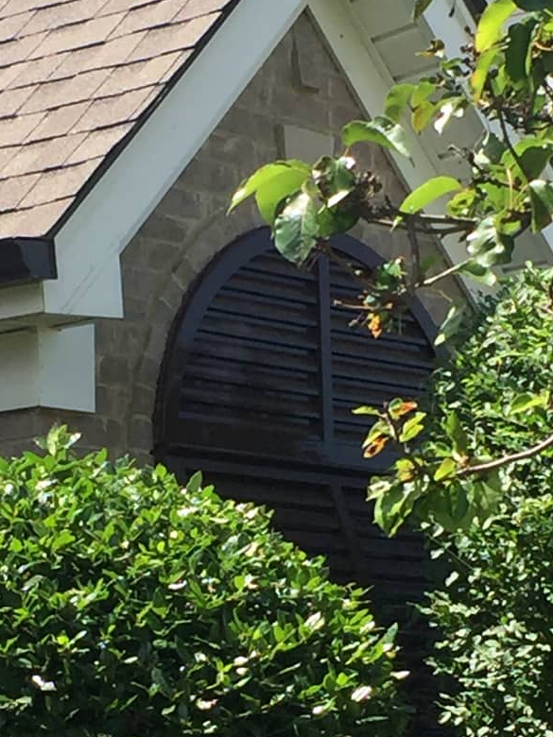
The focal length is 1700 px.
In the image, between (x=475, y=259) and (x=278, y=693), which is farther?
(x=278, y=693)

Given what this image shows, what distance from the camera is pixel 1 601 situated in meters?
4.78

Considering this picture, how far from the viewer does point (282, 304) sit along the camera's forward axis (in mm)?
7705

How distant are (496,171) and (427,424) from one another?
3092mm

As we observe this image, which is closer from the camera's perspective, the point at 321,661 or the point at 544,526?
the point at 321,661

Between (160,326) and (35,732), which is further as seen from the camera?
(160,326)

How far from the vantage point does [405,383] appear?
8.37 meters

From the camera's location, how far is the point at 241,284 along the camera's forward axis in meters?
7.50

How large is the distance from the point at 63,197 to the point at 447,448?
168 cm

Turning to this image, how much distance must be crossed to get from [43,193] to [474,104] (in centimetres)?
258

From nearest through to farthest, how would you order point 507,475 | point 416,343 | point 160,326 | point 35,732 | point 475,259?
point 475,259 < point 35,732 < point 507,475 < point 160,326 < point 416,343

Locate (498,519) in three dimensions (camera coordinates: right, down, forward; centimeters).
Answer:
(81, 55, 616)

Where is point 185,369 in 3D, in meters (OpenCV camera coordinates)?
(-0.38, 0.01, 7.09)

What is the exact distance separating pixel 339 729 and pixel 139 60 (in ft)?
10.4

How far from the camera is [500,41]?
384 centimetres

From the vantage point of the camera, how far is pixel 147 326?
7.05m

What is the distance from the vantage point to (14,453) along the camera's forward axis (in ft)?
21.3

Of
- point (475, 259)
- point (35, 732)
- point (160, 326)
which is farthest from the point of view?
point (160, 326)

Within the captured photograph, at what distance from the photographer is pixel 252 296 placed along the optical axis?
297 inches

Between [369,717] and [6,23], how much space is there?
4351 millimetres

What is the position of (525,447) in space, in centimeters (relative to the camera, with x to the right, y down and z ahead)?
(90, 28, 612)

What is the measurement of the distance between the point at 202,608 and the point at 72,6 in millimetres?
3926

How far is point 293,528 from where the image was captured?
754cm
